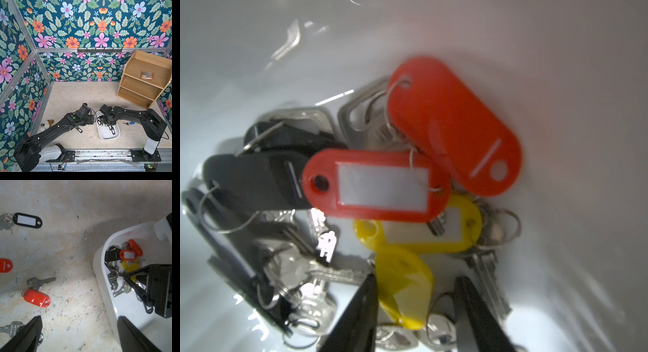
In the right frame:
Q: in the end effector's frame, how should the end effector translate to align with the yellow tag at 404,286? Answer in a sentence.
Answer: For the TCP to aim directly at the yellow tag at 404,286, the required in-plane correction is 0.1 inches left and 0.4 inches up.
What's the depth of the yellow tag at 404,286 in this frame? Answer in a sentence.
Answer: The camera is separated from the yellow tag at 404,286 by 3.3 inches.
